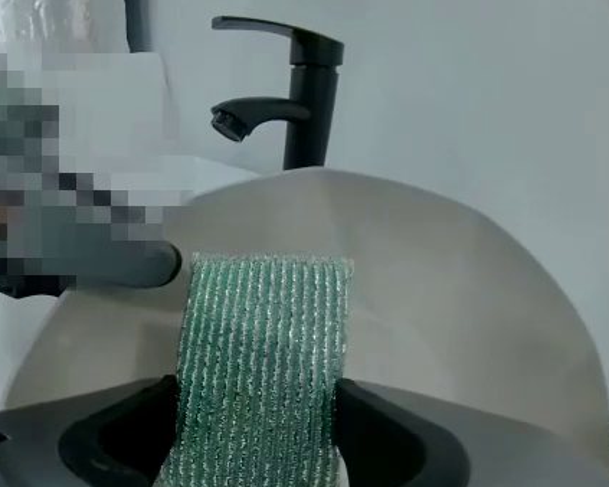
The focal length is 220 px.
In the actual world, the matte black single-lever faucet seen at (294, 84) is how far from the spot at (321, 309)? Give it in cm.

17.3 cm

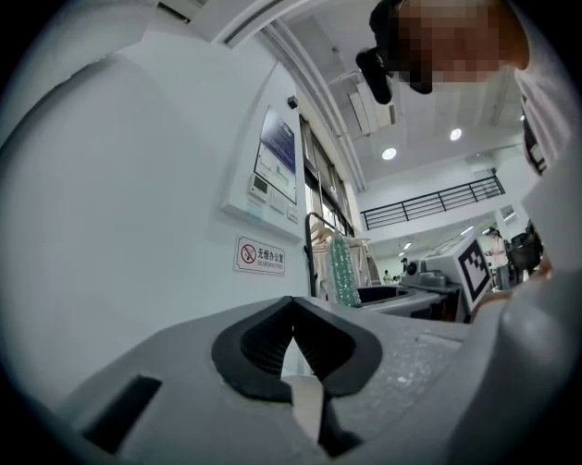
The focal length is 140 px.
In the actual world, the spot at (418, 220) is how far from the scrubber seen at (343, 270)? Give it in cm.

665.7 cm

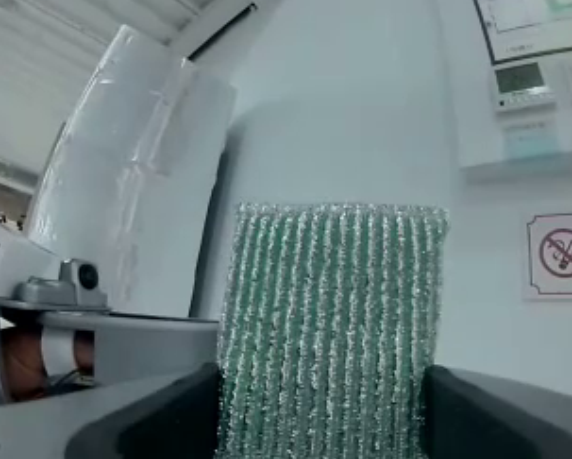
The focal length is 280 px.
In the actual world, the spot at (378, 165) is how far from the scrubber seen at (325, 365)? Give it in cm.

47.5 cm

